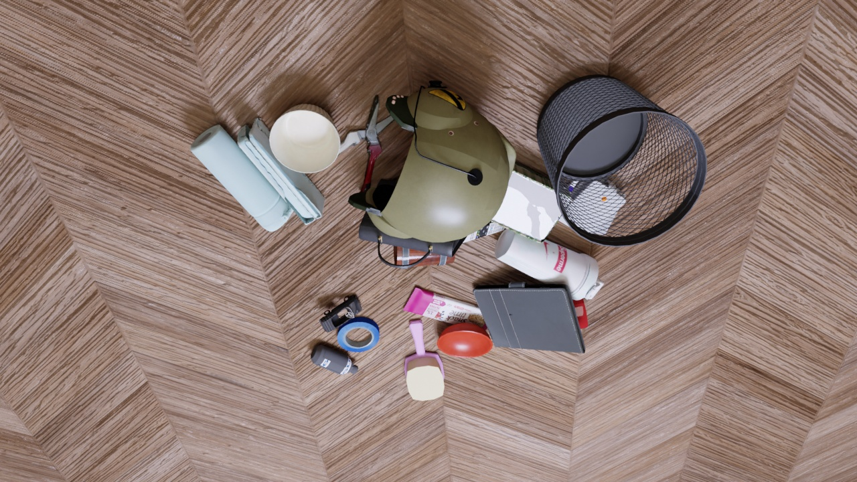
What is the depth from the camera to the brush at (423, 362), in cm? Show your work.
Opposite edges: (416, 319), (428, 400)
Actual size across the view: about 18.7 cm
Apparent size = sqrt((428 - 416)^2 + (400 - 319)^2) = 82 px
Focal length: about 610 px
Distance = focal length * actual size / apparent size = 610 * 18.7 / 82 = 139.1 cm
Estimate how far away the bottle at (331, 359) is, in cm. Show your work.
Opposite edges: (311, 351), (358, 369)
Actual size across the view: about 11.1 cm
Apparent size = sqrt((358 - 311)^2 + (369 - 351)^2) = 50 px
Distance = focal length * actual size / apparent size = 610 * 11.1 / 50 = 135.4 cm
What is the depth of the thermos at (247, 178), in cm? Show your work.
Opposite edges: (200, 133), (284, 224)
Actual size across the view: about 21.6 cm
Apparent size = sqrt((284 - 200)^2 + (224 - 133)^2) = 124 px
Distance = focal length * actual size / apparent size = 610 * 21.6 / 124 = 106.3 cm
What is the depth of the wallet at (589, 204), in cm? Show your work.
Opposite edges: (564, 188), (613, 219)
Actual size across the view: about 11.2 cm
Apparent size = sqrt((613 - 564)^2 + (219 - 188)^2) = 58 px
Distance = focal length * actual size / apparent size = 610 * 11.2 / 58 = 117.8 cm
